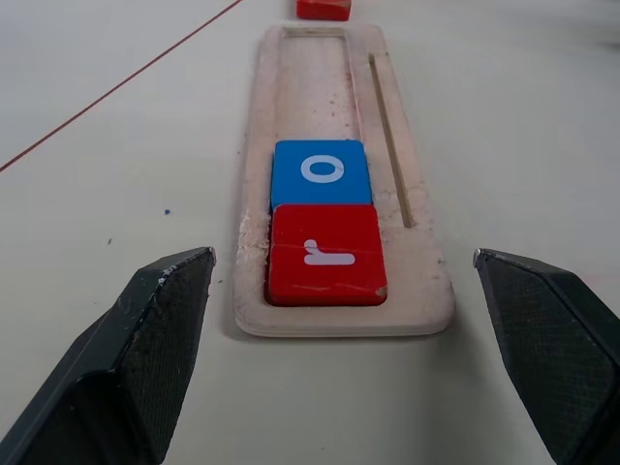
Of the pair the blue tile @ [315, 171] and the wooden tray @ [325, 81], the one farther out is the wooden tray.
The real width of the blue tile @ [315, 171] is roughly 3 centimeters.
